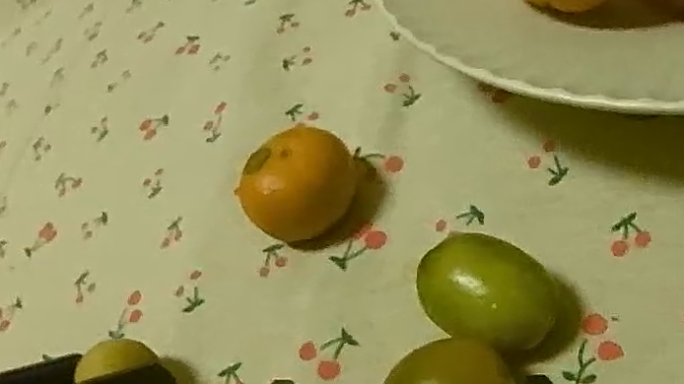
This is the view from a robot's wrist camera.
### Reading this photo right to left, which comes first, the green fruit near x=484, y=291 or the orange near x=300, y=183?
the green fruit

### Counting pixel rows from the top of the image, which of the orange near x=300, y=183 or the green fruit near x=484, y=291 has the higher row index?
the green fruit

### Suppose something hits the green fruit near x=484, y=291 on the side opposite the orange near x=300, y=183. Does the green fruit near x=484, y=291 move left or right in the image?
left

